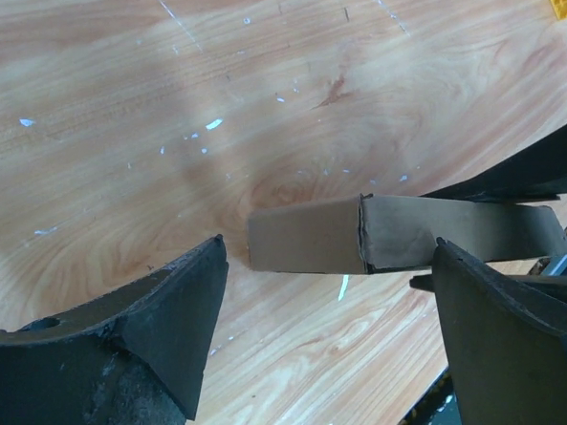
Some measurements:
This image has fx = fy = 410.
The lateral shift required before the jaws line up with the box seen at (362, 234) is 0.011 m to the right.
